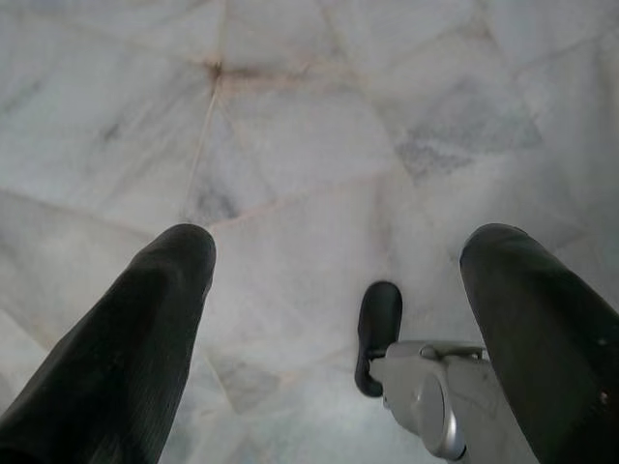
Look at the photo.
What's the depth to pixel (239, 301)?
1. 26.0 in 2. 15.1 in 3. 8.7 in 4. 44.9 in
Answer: 1.
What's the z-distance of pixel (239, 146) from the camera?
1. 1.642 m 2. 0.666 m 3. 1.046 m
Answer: 2.
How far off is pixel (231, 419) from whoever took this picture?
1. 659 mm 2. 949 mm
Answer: 1.
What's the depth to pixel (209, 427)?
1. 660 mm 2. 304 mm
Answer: 1.
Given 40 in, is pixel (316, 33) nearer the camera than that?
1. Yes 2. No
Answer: 1.
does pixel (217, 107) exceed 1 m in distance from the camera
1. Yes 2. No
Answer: 2.
